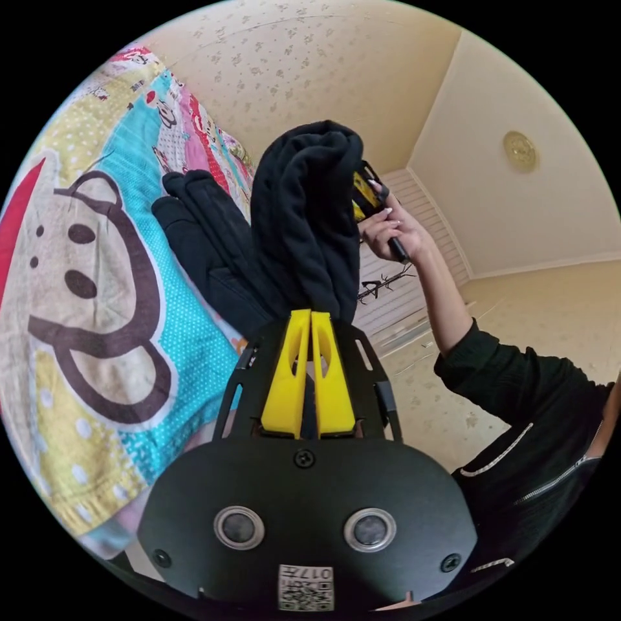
distance from point column 179, row 370 to point column 369, row 431 (centimetres)? A rough figure will do. Format: JSON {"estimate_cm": 10}
Tell me: point column 369, row 431 or point column 179, row 370, which is nearer the camera? Format: JSON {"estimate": "point column 369, row 431"}
Give me the range from the camera to point column 288, row 386. (in centimetres) A rough figure will do. Format: JSON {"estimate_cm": 7}
Camera-to-point column 272, row 409 range (centimetres)? A rough figure will do. Format: JSON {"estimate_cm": 7}
